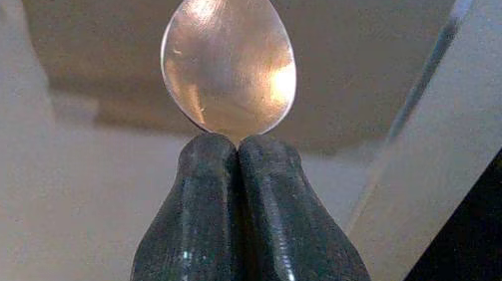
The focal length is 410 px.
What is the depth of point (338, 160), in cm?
37.3
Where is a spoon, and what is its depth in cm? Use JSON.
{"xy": [229, 68], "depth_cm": 12.9}
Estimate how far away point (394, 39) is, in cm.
29.3
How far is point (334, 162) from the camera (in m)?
0.37
